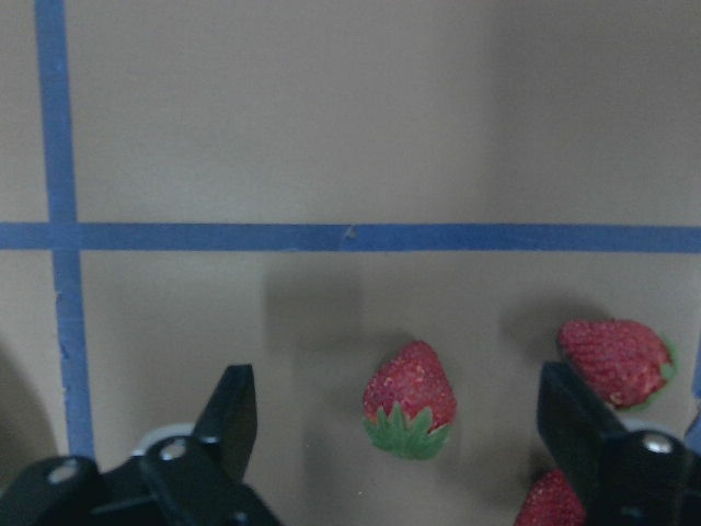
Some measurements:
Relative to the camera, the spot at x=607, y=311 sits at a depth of 190 mm.
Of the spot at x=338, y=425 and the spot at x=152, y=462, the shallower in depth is the spot at x=152, y=462.
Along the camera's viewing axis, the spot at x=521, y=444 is 199 mm out.
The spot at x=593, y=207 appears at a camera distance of 182 mm.
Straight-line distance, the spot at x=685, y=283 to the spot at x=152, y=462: 186 mm.
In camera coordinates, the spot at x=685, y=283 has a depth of 189 mm.
